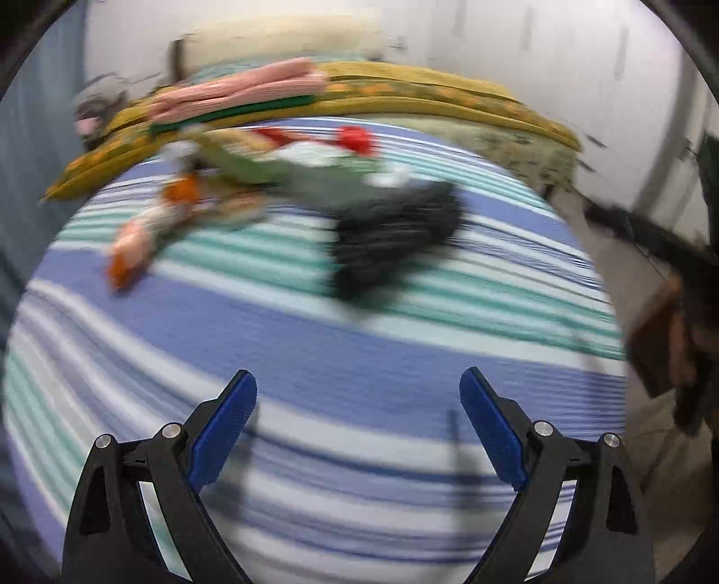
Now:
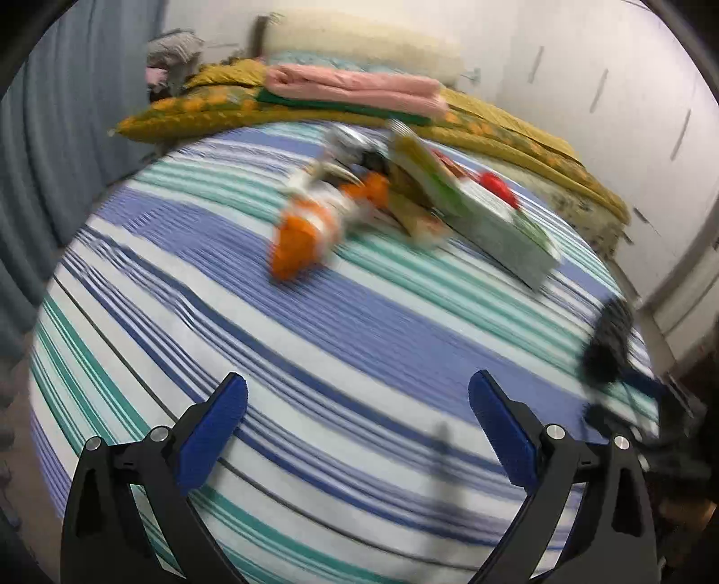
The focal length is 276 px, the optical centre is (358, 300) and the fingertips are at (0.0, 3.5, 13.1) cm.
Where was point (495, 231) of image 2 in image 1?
[310, 183]
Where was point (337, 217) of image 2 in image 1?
[145, 227]
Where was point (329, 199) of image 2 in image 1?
[147, 213]
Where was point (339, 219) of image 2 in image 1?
[147, 228]
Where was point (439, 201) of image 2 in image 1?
[243, 176]
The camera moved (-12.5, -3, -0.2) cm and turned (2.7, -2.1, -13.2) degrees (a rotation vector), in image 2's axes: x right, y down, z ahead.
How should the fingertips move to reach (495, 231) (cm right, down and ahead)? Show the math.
In image 1: (310, 183)
Lens distortion: too large to triangulate
Depth ≈ 21.2 cm
Right of the camera ≈ 11.8 cm
Down from the camera ≈ -6.0 cm
Offset = (right, down, depth) − fingertips = (11.8, -6.0, 21.2) − (0.0, 3.5, 13.1) = (11.8, -9.5, 8.1) cm
Would closing now pinch that exact spot? no
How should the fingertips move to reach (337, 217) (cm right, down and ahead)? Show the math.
In image 1: (145, 227)
Lens distortion: too large to triangulate
Depth ≈ 16.8 cm
Right of the camera = (x − centre x) × depth ÷ focal length = (337 − 358) × 16.8 ÷ 276 = -1.3 cm
Down from the camera = (y − centre y) × depth ÷ focal length = (217 − 300) × 16.8 ÷ 276 = -5.1 cm
Offset = (right, down, depth) − fingertips = (-1.3, -5.1, 16.8) − (0.0, 3.5, 13.1) = (-1.3, -8.6, 3.7) cm
Would closing now pinch that exact spot? no
